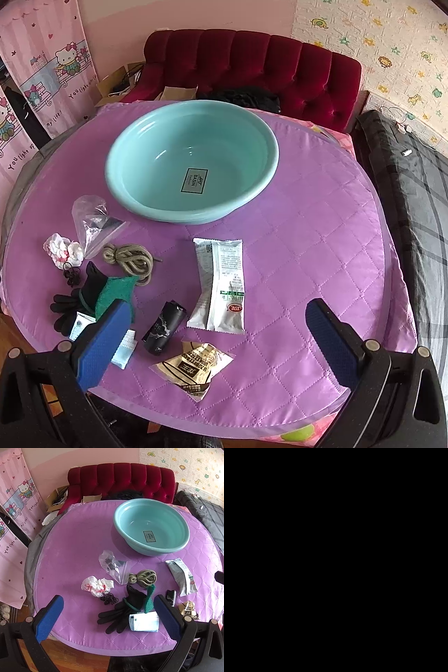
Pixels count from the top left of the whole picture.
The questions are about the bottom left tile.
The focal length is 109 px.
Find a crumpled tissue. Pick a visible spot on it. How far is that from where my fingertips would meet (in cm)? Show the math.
Where the fingertips would meet: pixel (107, 593), depth: about 13.1 cm
Crumpled tissue: pixel (97, 585), depth: about 28.5 cm
Forward = object depth - fingertip depth = 28.5 - 13.1 = 15.4 cm
Right of the fingertips: about -2.7 cm
Down from the fingertips: about 2.1 cm
Distance = sqrt(forward^2 + right^2 + down^2) = sqrt(15.4^2 + (-2.7)^2 + 2.1^2) = 15.8 cm
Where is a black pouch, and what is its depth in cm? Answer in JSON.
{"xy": [170, 596], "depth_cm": 26.9}
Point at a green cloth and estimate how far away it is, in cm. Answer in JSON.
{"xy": [150, 599], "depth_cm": 24.5}
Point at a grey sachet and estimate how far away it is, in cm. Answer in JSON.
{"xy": [182, 577], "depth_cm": 27.6}
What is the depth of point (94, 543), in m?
0.40
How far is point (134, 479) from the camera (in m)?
0.89
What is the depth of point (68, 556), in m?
0.39
